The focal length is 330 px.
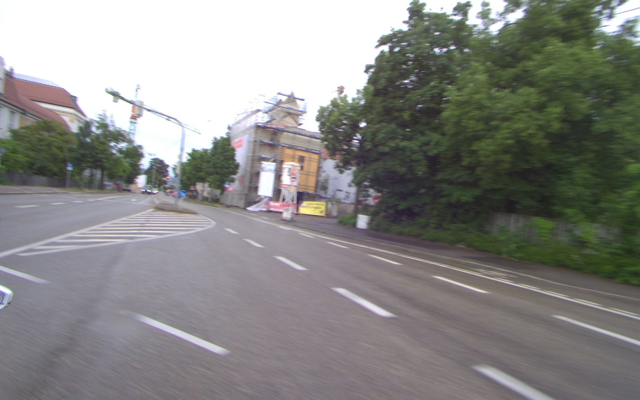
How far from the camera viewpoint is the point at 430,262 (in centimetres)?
1189

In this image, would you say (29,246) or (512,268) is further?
(512,268)

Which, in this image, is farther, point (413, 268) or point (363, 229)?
point (363, 229)

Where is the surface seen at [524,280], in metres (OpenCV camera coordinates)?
(6.40, 2.16, 10.37)

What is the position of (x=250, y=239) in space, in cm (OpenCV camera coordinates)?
(-258, 106, 1188)

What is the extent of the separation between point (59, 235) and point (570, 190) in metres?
17.4

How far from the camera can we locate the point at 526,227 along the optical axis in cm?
1536

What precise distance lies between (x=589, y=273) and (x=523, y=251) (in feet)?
8.50

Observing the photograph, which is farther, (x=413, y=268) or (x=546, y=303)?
(x=413, y=268)

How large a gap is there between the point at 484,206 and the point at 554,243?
3.71m

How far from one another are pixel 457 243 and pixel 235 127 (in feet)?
154

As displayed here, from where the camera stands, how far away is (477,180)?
17.6 metres

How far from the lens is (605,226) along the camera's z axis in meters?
13.0

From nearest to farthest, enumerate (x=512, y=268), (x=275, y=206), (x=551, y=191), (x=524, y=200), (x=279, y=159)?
1. (x=512, y=268)
2. (x=551, y=191)
3. (x=524, y=200)
4. (x=275, y=206)
5. (x=279, y=159)

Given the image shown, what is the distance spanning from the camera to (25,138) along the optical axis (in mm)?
36990

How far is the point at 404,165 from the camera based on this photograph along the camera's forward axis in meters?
19.6

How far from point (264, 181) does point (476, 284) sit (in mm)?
36952

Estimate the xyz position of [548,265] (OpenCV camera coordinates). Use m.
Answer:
(9.49, 2.29, 13.77)

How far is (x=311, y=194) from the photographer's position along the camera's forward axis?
167 ft

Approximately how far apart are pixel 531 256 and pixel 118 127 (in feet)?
193

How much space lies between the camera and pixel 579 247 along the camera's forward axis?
13897mm

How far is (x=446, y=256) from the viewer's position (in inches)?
553

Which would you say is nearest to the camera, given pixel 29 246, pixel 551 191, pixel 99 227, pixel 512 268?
pixel 29 246
